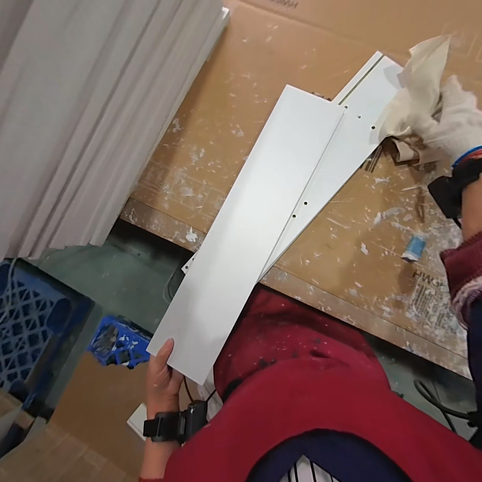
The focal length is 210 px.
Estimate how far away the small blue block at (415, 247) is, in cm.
37.3
